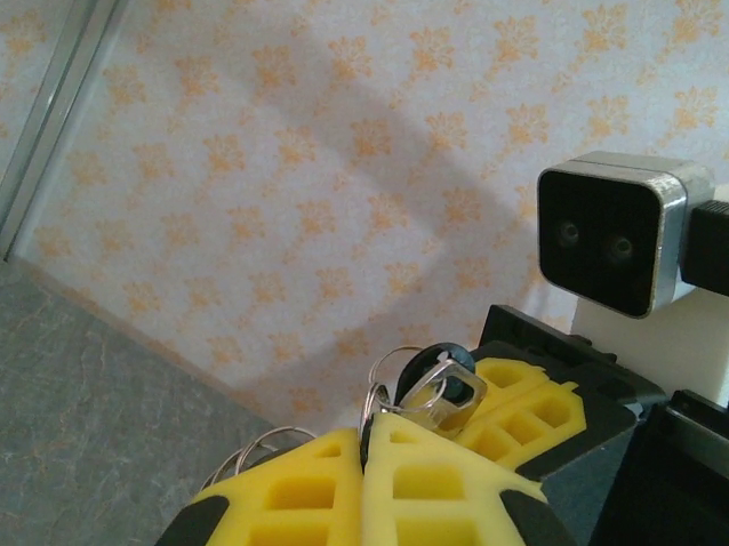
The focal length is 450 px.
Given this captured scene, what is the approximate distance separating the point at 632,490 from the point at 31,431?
0.515 meters

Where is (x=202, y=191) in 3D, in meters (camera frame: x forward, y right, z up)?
(0.589, -0.213, 0.108)

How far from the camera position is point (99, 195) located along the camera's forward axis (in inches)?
23.57

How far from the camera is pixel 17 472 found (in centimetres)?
40.0

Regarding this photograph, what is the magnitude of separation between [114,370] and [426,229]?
435 mm

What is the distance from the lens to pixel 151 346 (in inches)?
26.44

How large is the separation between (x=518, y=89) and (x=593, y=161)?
0.440 meters

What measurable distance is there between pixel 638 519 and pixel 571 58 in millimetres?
517

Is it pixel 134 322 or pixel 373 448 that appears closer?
pixel 373 448

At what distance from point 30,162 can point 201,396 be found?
374 millimetres

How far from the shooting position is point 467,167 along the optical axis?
561mm

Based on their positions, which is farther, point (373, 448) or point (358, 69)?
point (358, 69)

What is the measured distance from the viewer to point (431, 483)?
0.071 metres

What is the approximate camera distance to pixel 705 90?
0.515 meters

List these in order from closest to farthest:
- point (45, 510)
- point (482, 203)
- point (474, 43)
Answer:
point (45, 510), point (474, 43), point (482, 203)

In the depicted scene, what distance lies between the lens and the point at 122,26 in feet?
1.727

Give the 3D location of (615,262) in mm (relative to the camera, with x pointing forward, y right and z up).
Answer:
(132, 74, 3)

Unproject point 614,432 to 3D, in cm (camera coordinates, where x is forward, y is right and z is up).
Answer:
(11.3, 6.3, -4.0)

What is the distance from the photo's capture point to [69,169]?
0.588m

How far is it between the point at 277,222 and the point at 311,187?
0.217 ft

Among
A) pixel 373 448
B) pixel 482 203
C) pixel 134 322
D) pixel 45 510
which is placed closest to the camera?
pixel 373 448

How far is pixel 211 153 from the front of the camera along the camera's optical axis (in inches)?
22.52

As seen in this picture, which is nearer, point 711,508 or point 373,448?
point 373,448
